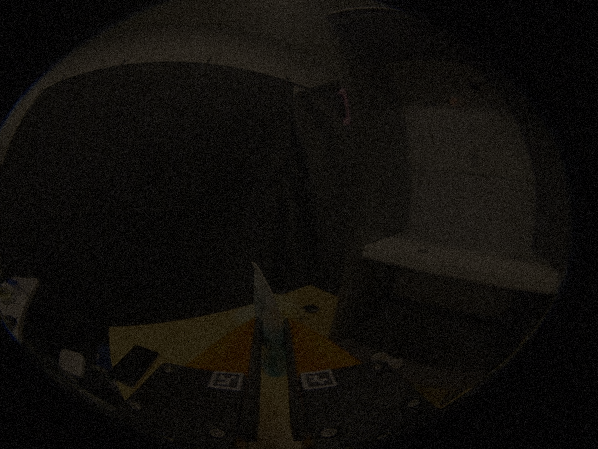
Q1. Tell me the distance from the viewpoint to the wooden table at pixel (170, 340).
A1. 356 mm.

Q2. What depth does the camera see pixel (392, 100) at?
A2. 348 mm.

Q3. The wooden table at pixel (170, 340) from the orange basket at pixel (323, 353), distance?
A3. 497 mm.

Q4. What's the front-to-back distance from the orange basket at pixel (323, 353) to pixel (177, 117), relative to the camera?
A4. 631 mm.

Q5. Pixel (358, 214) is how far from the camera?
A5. 254 mm.

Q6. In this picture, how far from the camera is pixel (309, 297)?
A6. 654 mm.

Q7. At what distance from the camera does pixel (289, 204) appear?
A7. 1081 mm.

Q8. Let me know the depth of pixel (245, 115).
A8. 941 mm.

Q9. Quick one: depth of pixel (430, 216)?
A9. 402 mm.

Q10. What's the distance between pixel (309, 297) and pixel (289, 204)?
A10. 597 mm.

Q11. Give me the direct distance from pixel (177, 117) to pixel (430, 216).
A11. 1084 mm.

